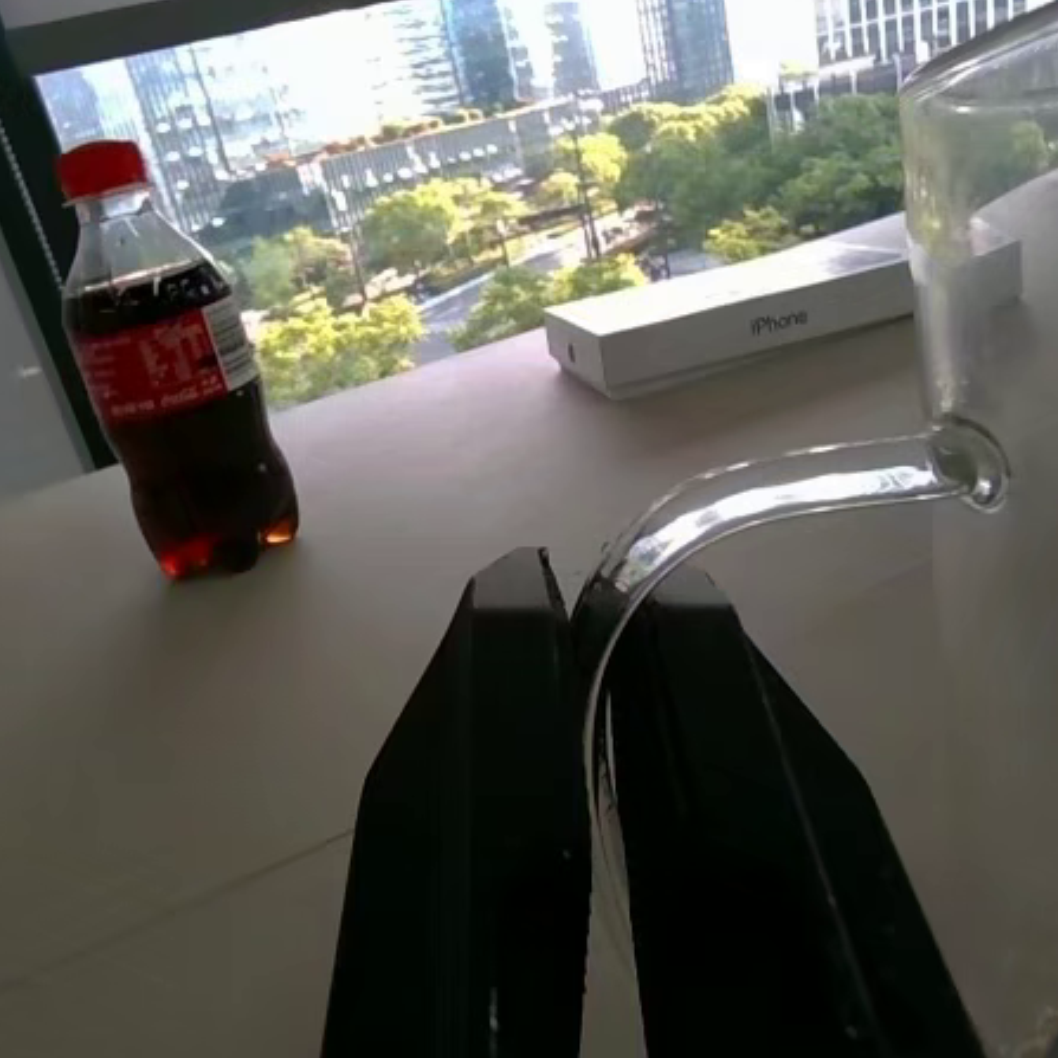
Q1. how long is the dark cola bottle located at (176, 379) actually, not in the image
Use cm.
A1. Roughly 15.6 cm at its longest.

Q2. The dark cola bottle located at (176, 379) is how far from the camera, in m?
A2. 0.313 m.

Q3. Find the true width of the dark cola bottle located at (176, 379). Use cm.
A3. Maybe 5.7 cm.

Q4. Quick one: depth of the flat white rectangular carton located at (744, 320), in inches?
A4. Depth: 17.2 in.

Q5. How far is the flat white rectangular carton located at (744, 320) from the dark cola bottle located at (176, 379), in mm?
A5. Approximately 260 mm.

